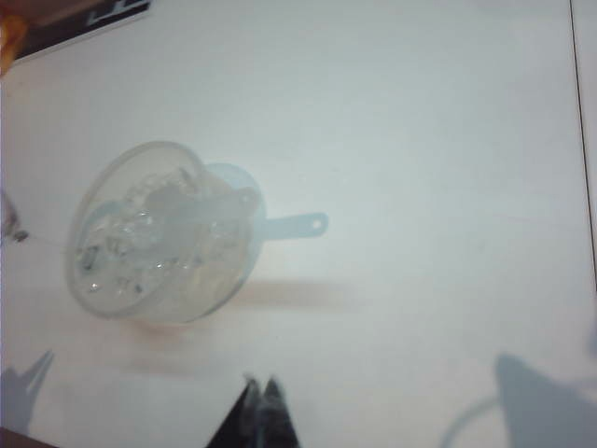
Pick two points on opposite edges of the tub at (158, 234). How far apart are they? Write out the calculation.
Physical span ≈ 17.0 cm
Opposite edges: (73, 221), (254, 243)
Apparent span = √((254 - 73)² + (243 - 221)²) = 182 px
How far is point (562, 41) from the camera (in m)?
0.316
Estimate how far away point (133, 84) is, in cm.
56.7
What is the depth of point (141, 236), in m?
0.357
